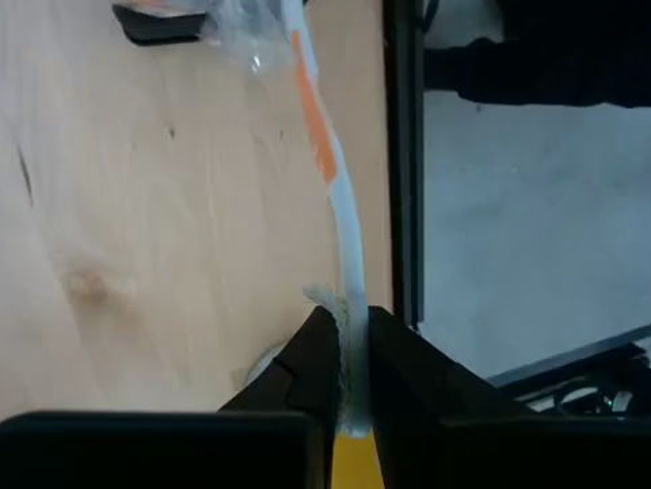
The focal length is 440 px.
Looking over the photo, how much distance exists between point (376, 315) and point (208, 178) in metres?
0.221

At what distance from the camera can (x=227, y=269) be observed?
0.319 metres

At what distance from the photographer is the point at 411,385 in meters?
0.067

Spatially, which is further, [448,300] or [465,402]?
[448,300]

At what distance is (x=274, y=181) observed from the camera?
12.13 inches

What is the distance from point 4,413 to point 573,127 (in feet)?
5.117

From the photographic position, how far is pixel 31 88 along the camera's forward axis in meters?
0.239

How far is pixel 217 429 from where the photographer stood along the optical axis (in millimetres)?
34

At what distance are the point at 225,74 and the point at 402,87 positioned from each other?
4.83 inches

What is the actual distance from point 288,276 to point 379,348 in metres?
0.259

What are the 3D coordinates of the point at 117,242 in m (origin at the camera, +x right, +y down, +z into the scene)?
(-0.138, -0.001, 0.285)

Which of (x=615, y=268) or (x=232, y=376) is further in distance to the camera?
(x=615, y=268)

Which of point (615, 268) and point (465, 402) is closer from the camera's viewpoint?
point (465, 402)

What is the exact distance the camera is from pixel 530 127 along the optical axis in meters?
1.342

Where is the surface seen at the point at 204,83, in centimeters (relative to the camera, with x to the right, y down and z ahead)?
(-7.6, -10.0, 27.0)

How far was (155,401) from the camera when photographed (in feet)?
1.104

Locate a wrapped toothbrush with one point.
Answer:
[347,224]

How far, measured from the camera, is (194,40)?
255 mm
